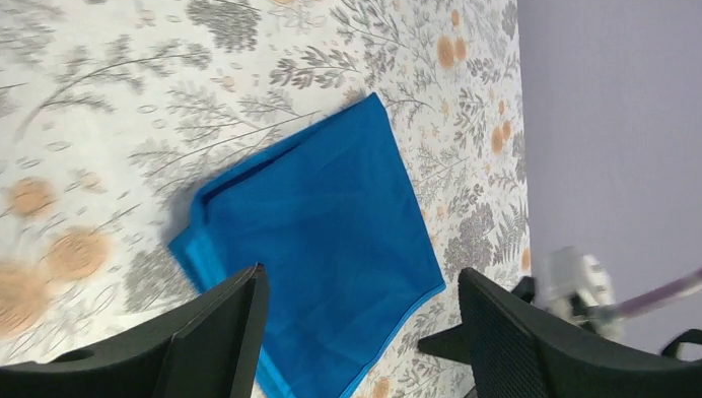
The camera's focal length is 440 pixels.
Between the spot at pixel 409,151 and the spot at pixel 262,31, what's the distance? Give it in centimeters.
Roughly 21.4 centimeters.
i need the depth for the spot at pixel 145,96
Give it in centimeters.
The camera is 28.1 centimeters from the spot at pixel 145,96.
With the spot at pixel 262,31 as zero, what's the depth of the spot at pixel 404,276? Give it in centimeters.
The spot at pixel 404,276 is farther by 13.7 centimeters.
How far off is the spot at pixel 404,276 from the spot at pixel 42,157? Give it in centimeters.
~34.8 centimeters
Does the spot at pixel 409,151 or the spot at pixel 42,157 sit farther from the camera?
The spot at pixel 409,151 lies farther out.
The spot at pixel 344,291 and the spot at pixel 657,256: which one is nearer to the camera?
Closer: the spot at pixel 344,291
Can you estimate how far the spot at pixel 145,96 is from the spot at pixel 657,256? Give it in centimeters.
About 79.1 centimeters, straight-line.
